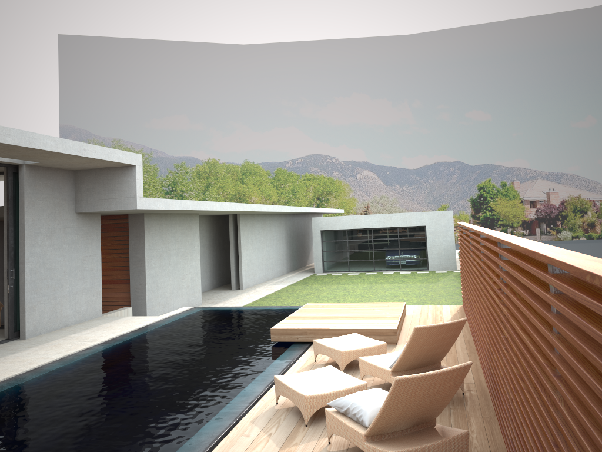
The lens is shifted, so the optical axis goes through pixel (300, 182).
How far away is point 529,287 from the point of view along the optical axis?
261cm

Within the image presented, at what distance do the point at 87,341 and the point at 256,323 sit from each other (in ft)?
9.96

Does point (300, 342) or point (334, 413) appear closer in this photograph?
point (334, 413)

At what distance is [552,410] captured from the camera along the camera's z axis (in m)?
2.27

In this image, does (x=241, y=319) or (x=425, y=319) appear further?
(x=241, y=319)

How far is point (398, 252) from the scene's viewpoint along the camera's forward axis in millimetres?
24996

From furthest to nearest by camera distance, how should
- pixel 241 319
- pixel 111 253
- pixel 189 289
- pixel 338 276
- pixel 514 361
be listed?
pixel 338 276 > pixel 189 289 > pixel 111 253 > pixel 241 319 > pixel 514 361

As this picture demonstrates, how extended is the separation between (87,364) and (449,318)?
6258mm

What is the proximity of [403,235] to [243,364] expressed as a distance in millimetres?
18655

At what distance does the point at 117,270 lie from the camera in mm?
14213

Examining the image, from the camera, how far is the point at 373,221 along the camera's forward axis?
25235mm

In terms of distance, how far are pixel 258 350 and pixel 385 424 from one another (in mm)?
4333

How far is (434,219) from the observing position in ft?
80.5

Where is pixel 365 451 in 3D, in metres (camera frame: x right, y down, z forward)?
(0.49, 2.05, 3.96)

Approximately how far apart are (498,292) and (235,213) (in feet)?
56.2

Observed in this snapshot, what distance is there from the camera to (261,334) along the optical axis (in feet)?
29.8

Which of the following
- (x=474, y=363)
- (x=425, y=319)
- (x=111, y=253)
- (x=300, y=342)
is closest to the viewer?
(x=474, y=363)

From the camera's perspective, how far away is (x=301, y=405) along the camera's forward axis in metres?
4.98

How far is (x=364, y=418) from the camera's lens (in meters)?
4.09

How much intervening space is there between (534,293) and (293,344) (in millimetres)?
5942

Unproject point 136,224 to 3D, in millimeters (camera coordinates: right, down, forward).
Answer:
(-4385, 1125, 13866)

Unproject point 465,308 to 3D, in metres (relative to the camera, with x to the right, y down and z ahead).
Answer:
(3.06, 2.34, 9.63)
